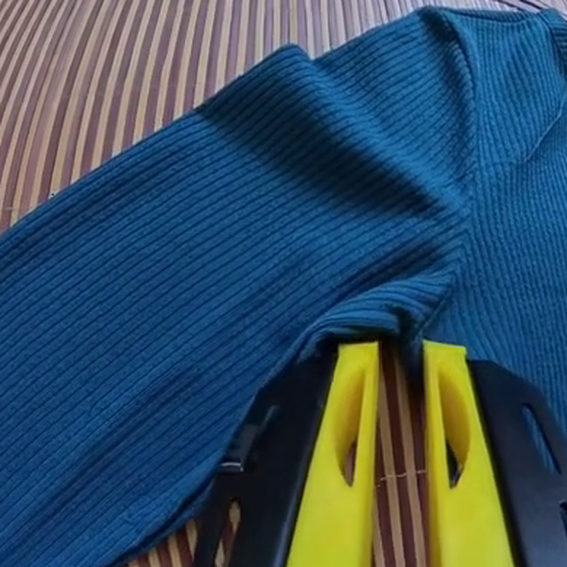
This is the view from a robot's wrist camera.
What's the distance from my viewpoint to point <298, 343>? Report lengths in mm. Answer: 178 mm
How far away does point <239, 382> sit from the point where this was shot? Report lengths in mm. Answer: 176 mm
How much larger is the depth of point <535, 193> than that of point <110, 487>? Report lengths in mm. Answer: 54 mm
Depth to point <357, 276>, please. Report lengths in mm. Answer: 189 mm
Estimate the camera's range to point <264, 306>. Report lengths in mm. Answer: 185 mm
For this image, determine the depth of point <114, 378>. Report lengths in mm. Answer: 173 mm
